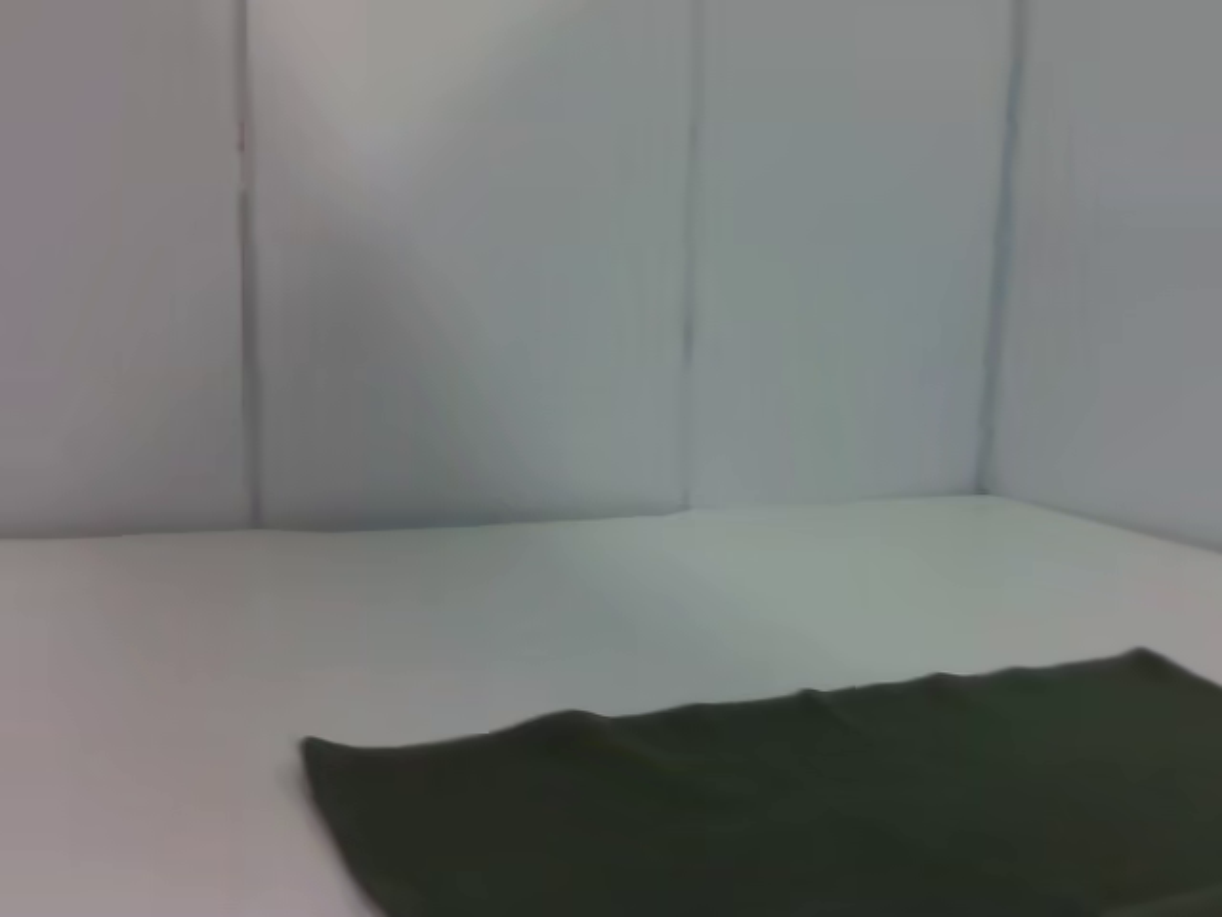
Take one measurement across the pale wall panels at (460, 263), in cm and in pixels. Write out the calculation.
Actual size ≈ 36.7 cm
Edge pixels: (258, 263), (684, 263)
Size in pixels = 684 - 258 = 426 px
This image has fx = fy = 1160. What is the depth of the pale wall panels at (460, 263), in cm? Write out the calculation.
Distance = focal length × actual size / size in pixels = 1160 × 36.7 / 426 = 99.9 cm
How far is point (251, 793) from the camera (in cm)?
47.8
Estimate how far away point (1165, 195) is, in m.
1.056
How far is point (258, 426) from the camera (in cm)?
91.3
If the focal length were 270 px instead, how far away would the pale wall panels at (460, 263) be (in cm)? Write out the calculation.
Distance = focal length × actual size / size in pixels = 270 × 36.7 / 426 = 23.3 cm
